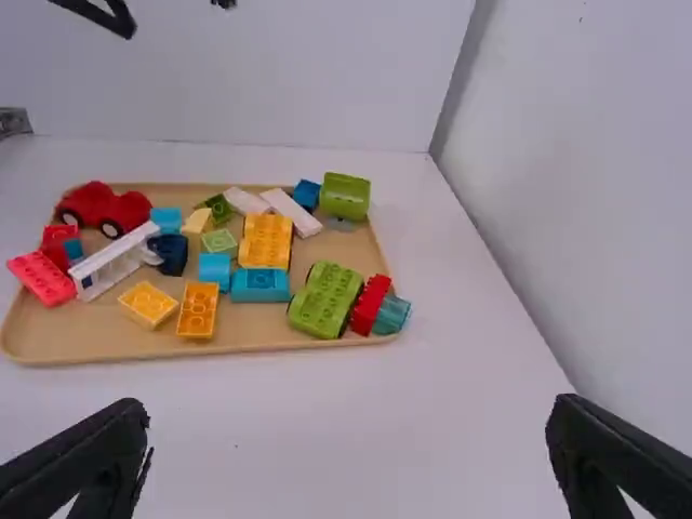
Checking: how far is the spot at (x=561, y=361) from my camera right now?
498 mm

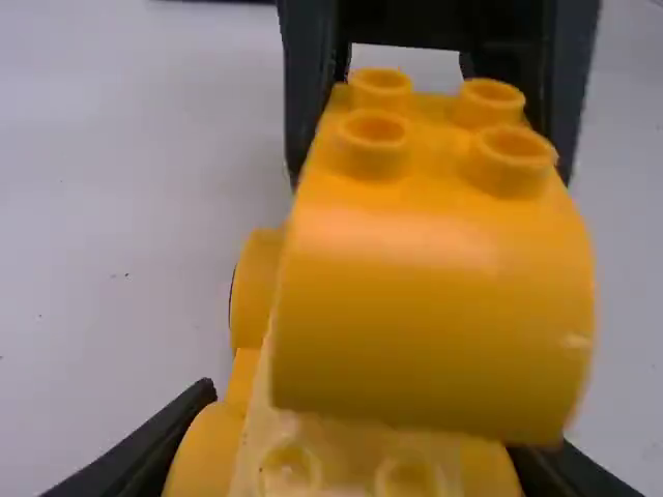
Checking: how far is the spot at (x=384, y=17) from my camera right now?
121 mm

